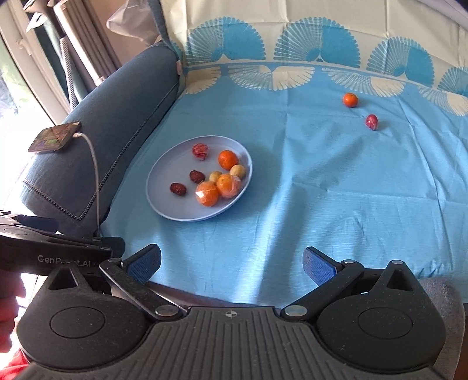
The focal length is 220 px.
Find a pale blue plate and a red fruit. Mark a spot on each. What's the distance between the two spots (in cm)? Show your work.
Pale blue plate: pixel (164, 204), depth: about 37.3 cm
Red fruit: pixel (371, 121), depth: about 38.0 cm
Gap in the image plane: about 45.3 cm
Depth gap = 38.0 - 37.3 = 0.7 cm
Total distance = sqrt(gap in the image plane^2 + depth gap^2) = sqrt(45.3^2 + 0.7^2) = 45.3 cm
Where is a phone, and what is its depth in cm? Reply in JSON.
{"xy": [55, 137], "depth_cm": 33.4}
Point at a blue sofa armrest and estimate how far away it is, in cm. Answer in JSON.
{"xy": [111, 131], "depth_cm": 41.4}
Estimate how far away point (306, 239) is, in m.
0.30
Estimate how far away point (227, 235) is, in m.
0.33
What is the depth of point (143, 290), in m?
0.07
